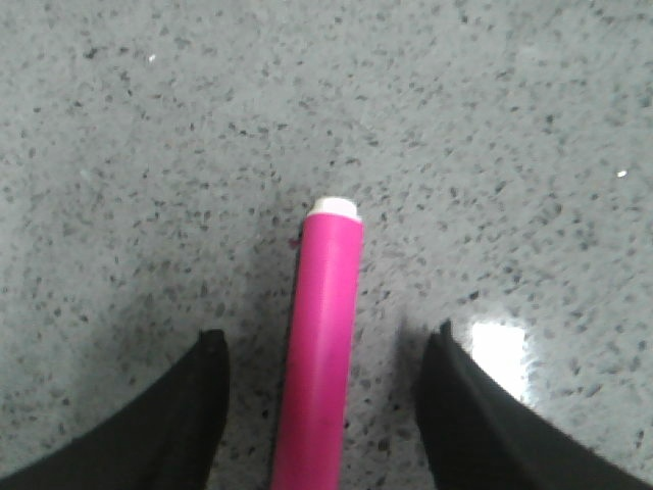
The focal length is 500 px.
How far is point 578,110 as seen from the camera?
0.148 metres

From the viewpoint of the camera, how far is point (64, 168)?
15.5 cm

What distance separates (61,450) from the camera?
68mm

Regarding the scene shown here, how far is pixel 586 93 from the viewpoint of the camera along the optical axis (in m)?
0.149

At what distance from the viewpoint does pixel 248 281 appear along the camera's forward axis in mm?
141

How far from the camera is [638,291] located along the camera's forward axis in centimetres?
13.2

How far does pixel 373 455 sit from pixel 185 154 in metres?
0.100

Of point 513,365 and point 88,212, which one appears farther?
point 88,212

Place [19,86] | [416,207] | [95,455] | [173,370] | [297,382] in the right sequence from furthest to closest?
[19,86]
[416,207]
[297,382]
[173,370]
[95,455]

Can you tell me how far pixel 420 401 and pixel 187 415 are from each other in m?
0.054

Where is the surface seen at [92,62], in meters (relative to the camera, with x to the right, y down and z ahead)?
(-0.076, -0.053, 0.165)

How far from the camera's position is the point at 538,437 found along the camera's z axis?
0.074 meters

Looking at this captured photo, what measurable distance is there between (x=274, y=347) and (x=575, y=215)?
0.090 metres

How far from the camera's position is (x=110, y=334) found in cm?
14.0

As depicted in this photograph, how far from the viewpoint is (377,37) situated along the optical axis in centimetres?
16.0

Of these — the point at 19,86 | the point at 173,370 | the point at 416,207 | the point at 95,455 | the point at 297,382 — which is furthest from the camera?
the point at 19,86

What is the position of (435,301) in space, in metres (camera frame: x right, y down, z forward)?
(0.029, 0.021, 0.136)

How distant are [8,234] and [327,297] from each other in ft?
0.326

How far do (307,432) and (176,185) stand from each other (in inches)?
3.16

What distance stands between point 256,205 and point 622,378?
0.348 ft

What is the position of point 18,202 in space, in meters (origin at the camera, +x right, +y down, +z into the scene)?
(-0.093, -0.007, 0.153)

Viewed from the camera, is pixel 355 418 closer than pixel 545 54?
Yes

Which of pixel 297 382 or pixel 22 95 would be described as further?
pixel 22 95
